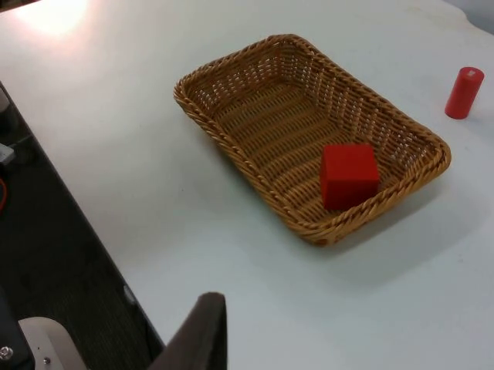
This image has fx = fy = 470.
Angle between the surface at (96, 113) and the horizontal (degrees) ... 0
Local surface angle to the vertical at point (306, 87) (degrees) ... 17
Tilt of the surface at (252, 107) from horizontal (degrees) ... 1
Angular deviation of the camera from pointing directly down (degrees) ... 44
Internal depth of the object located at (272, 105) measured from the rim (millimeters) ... 53
